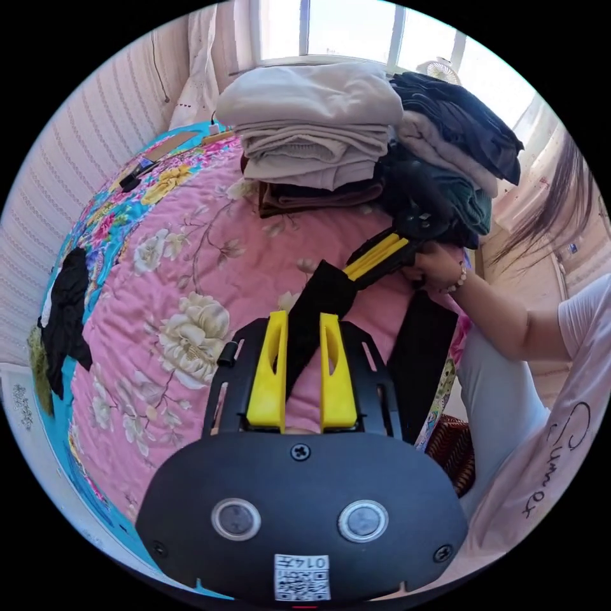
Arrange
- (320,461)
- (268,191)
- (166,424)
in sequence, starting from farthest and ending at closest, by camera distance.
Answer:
(268,191) > (166,424) > (320,461)

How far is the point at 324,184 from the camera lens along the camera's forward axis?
0.945 ft

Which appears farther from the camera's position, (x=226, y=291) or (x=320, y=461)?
(x=226, y=291)

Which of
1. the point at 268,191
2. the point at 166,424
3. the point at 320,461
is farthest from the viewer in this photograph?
the point at 268,191

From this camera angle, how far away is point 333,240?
1.098 ft

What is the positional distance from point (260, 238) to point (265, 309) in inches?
6.02

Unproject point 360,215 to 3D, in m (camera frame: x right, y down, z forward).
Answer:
(0.115, -0.212, 0.356)

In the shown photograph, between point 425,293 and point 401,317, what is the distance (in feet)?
0.225

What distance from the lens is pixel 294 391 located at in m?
0.258

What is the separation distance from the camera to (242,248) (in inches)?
13.05

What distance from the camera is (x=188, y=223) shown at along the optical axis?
0.341 meters

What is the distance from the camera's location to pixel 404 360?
268 mm

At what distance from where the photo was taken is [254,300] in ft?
0.985

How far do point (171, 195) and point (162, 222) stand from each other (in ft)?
0.494

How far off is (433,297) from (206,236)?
490mm

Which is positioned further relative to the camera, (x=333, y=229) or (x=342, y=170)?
(x=333, y=229)

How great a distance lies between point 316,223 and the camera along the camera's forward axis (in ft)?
1.145

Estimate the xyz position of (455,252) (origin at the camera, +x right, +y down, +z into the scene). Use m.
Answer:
(0.366, -0.145, 0.344)

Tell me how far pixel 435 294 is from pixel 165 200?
777mm

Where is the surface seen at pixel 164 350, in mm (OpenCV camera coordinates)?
(-277, 75, 275)

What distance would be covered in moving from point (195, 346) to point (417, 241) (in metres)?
0.381

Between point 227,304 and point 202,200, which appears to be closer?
point 227,304

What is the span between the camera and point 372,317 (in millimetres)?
292
